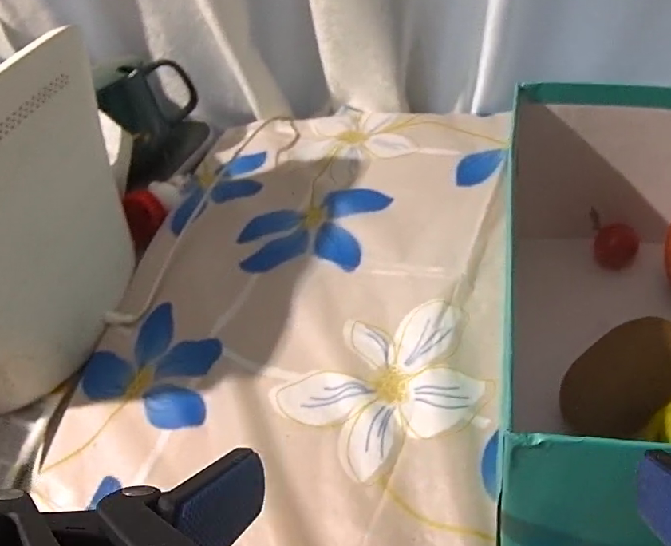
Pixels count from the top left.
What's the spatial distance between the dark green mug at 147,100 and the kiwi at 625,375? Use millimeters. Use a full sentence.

The Euclidean distance from the dark green mug at 147,100 to the kiwi at 625,375 measures 433 mm.

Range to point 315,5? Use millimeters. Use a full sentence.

In this image, the depth of point 315,5 is roughly 424 mm.

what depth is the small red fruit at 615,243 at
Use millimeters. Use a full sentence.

The small red fruit at 615,243 has a depth from the camera of 309 mm.

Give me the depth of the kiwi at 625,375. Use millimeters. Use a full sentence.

The distance from the camera to the kiwi at 625,375 comes out to 230 mm.

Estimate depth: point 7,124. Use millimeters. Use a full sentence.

Along the camera's viewing axis, point 7,124 is 295 mm out.

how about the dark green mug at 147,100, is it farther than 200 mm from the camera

Yes

